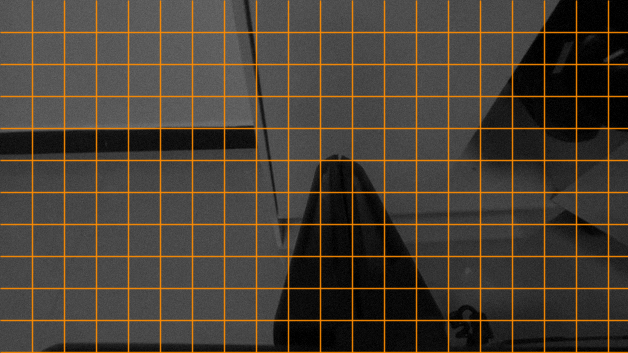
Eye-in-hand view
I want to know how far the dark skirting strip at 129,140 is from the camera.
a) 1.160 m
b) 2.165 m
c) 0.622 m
c

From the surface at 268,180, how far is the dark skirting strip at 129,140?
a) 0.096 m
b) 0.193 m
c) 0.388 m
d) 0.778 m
c

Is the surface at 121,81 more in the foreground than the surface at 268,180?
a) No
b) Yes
a

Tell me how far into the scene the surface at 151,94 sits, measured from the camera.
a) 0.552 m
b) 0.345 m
a

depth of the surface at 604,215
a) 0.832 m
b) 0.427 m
b

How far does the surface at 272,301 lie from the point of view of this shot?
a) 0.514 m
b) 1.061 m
a

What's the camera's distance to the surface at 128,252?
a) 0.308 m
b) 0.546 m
b

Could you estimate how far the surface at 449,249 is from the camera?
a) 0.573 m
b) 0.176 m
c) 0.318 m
a

